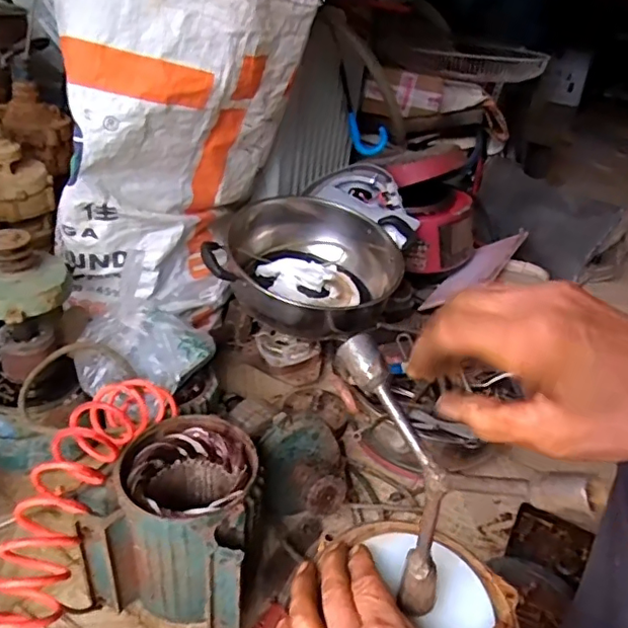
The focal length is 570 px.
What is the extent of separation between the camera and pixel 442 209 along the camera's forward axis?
4.704 ft

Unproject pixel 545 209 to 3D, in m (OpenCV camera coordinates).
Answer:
(0.659, -0.299, 1.638)

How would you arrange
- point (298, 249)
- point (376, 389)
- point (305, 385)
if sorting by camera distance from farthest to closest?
point (298, 249) > point (305, 385) > point (376, 389)

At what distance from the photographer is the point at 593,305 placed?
26.7 cm

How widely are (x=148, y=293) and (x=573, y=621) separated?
80.0 cm

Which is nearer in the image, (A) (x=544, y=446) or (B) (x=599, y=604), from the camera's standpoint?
(A) (x=544, y=446)

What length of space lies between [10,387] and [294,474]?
487 mm

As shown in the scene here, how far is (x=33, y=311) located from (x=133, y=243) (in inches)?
8.88

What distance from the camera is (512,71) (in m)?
1.572

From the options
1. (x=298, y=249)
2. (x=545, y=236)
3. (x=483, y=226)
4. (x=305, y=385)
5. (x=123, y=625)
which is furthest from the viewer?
(x=483, y=226)

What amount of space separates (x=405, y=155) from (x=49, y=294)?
0.906 meters

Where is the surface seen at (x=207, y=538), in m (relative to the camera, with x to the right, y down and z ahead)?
(-0.117, 0.246, 0.631)

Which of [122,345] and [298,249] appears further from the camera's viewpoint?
[298,249]

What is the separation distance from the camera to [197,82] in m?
0.832

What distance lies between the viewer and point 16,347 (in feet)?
2.846

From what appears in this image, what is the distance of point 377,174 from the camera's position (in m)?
1.313

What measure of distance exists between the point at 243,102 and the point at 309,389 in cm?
52.1

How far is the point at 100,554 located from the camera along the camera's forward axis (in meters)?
0.667

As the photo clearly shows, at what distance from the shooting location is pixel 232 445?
2.448 ft

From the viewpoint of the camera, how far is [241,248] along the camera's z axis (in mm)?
1137

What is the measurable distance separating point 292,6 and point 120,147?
1.064 ft

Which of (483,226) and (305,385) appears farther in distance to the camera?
(483,226)

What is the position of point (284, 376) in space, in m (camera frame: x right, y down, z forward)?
(-0.059, 0.122, 1.126)
